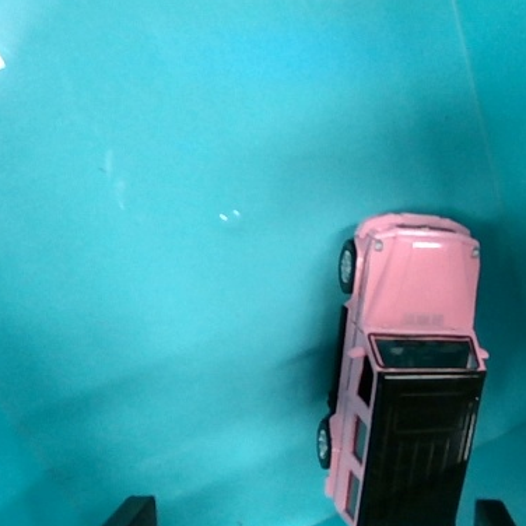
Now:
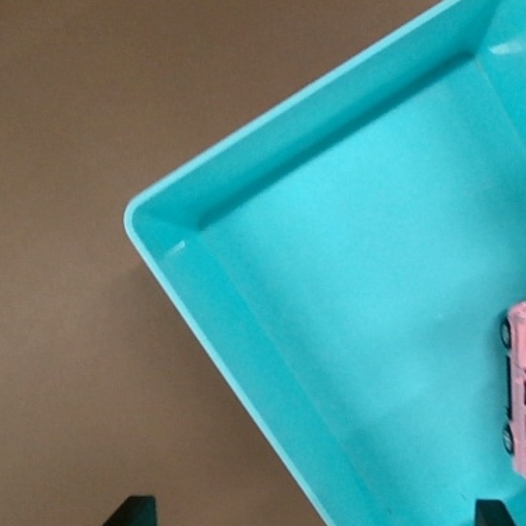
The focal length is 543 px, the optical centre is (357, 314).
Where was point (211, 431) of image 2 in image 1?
out of view
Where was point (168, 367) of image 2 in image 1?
out of view
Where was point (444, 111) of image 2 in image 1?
out of view
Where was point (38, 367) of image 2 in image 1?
out of view
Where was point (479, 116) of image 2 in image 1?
out of view
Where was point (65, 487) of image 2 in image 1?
out of view
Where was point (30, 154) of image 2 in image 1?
out of view
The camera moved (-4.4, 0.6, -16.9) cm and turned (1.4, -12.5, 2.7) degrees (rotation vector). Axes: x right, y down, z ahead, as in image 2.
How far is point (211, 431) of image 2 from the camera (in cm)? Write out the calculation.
Match in image 1: out of view, so can't triangulate
Depth ≈ 41.8 cm
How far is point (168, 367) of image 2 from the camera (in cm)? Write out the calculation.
Match in image 1: out of view, so can't triangulate
Depth ≈ 40.3 cm
